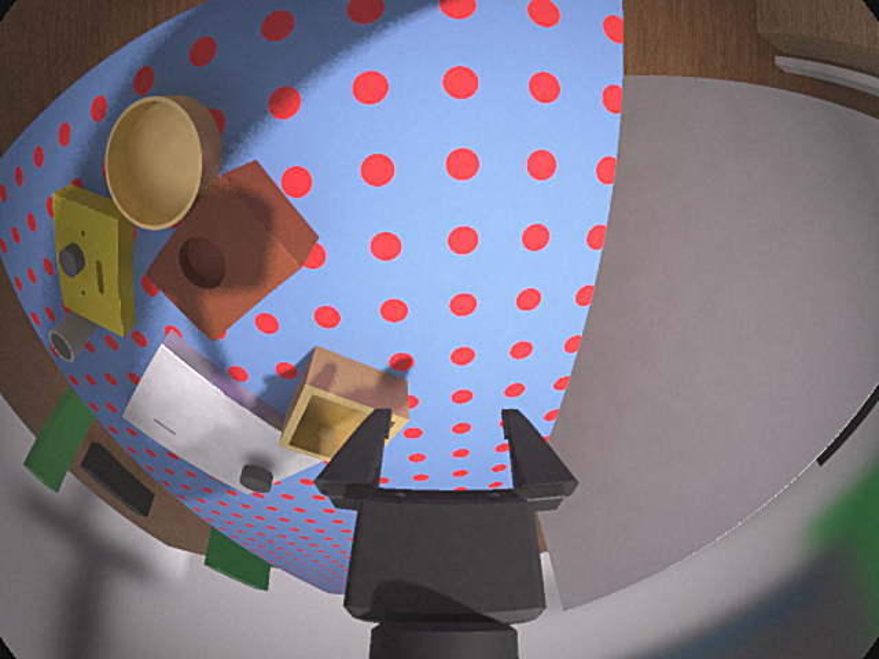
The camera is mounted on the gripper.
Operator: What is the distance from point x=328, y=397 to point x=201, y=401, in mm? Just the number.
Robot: 143
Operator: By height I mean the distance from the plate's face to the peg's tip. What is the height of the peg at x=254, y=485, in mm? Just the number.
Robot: 17
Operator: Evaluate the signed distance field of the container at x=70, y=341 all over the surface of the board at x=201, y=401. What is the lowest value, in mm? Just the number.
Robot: 70
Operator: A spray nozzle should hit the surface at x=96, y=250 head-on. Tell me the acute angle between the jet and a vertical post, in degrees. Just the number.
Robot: 0
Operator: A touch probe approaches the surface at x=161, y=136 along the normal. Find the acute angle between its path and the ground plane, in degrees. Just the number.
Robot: 90
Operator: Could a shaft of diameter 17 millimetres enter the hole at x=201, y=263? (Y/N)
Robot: Y
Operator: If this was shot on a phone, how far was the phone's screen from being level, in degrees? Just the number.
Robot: 37
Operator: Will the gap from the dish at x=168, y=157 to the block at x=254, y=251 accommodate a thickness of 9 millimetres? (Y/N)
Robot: N
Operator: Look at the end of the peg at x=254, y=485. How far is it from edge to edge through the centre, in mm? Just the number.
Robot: 38
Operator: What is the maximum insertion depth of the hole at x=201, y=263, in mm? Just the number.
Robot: 10
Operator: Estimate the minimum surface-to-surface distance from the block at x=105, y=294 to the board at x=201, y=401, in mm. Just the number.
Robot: 33
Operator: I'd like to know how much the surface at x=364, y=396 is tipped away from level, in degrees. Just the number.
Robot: 89
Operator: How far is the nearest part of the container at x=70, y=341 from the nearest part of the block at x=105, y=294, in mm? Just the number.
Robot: 5
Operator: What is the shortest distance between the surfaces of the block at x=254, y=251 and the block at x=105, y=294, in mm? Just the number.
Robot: 46
